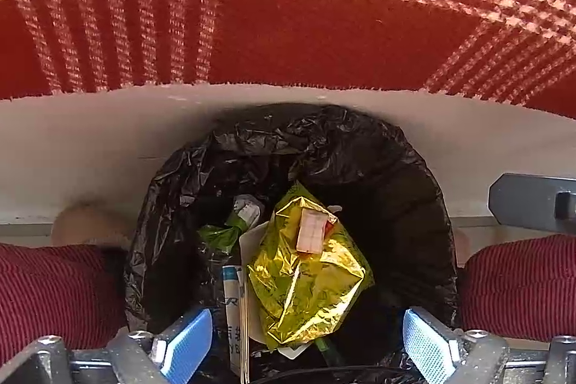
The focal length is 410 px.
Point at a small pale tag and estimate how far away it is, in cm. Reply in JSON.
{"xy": [312, 233], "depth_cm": 40.0}
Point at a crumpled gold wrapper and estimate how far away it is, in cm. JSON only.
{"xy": [308, 286], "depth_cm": 39.4}
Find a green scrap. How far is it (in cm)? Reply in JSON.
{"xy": [220, 236], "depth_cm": 42.6}
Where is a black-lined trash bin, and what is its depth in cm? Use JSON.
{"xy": [401, 193], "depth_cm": 38.4}
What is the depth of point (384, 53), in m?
0.188
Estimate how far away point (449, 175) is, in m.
0.486
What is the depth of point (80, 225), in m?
0.456
